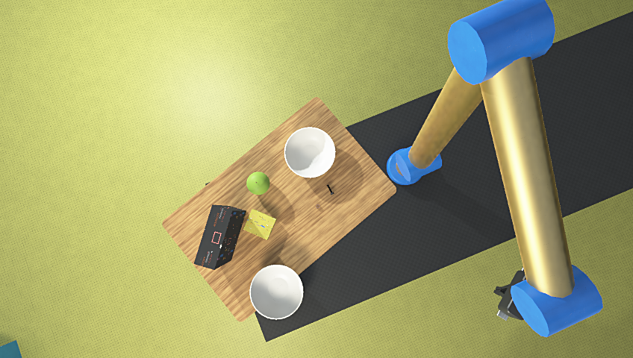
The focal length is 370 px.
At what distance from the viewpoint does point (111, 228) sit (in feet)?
6.67

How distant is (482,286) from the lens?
2.00m

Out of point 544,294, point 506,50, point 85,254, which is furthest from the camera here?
point 85,254

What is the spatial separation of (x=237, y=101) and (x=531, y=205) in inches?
70.25

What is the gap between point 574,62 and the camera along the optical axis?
127.4cm

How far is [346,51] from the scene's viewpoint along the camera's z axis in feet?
6.95

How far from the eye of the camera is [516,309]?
74.5cm

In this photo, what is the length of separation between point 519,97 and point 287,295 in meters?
0.93

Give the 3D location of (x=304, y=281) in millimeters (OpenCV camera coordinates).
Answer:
(-38, 334, 1212)

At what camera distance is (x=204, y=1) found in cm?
214.6

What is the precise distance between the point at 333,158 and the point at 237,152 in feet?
3.29

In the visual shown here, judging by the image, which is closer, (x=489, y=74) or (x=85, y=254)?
(x=489, y=74)

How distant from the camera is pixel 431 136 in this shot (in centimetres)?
80.9

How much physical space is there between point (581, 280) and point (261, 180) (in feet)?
2.77

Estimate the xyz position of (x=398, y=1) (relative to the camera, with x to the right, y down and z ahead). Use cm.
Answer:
(47.1, -102.5, 214.3)

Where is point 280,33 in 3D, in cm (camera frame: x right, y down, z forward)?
(-20.7, -83.5, 212.8)

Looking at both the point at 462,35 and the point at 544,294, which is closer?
the point at 462,35

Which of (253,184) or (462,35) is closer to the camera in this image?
(462,35)

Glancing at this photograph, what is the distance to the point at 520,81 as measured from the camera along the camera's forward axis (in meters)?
0.50

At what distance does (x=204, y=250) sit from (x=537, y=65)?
4.074 feet

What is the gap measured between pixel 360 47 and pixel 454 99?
160.5 cm

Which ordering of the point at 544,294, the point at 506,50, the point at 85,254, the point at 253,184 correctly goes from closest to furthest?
1. the point at 506,50
2. the point at 544,294
3. the point at 253,184
4. the point at 85,254

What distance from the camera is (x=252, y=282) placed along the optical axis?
1154 mm
